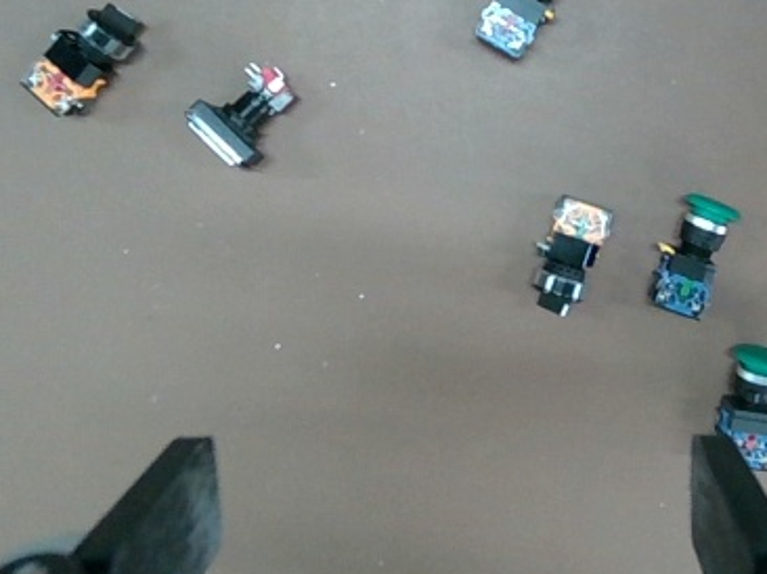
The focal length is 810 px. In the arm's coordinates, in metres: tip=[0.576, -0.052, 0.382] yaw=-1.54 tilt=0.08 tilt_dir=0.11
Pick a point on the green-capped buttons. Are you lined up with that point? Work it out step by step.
Green-capped buttons: pixel (694, 254)
Spot straight below the gripper: (491, 239)
Offset right in the image: about 0.135 m
Offset up in the image: about -0.010 m
Image right, in the arm's axes = (cos(yaw), sin(yaw)) = (cos(-1.54), sin(-1.54)) = (0.031, -1.000)
Image up, in the arm's axes = (-sin(yaw), cos(yaw)) = (1.000, 0.031)
Move = offset right * image right + offset up * image up = 0.135 * (0.031, -1.000) + (-0.010) * (1.000, 0.031) = (-0.006, -0.135) m
Goal = tip + move = (0.576, -0.052) + (-0.006, -0.135) = (0.570, -0.187) m
Length of the move = sqrt((-0.006)^2 + (-0.135)^2) = 0.135 m
Lined up (within 0.02 m)? 0.135 >= 0.02, so no
